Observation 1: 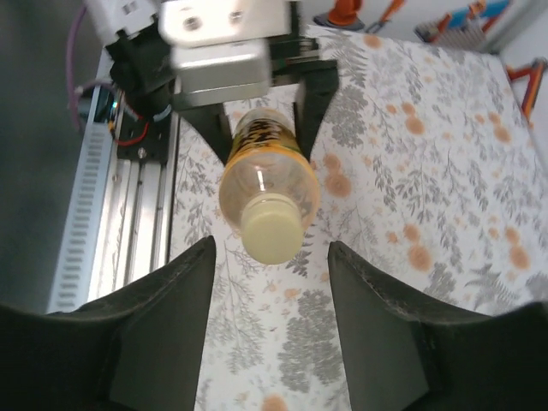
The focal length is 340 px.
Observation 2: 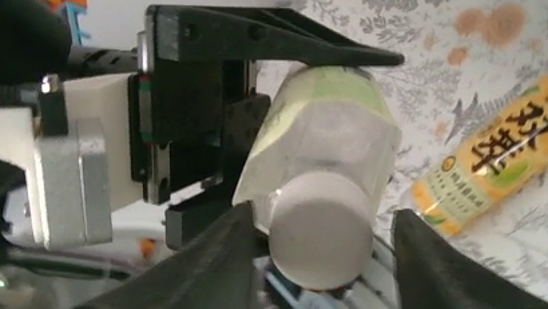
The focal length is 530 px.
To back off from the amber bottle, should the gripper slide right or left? left
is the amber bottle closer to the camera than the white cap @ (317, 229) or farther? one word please farther
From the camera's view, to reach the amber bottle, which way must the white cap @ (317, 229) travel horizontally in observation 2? right
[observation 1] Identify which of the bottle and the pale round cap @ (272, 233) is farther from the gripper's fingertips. the bottle
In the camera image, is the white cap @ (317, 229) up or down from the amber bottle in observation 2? down
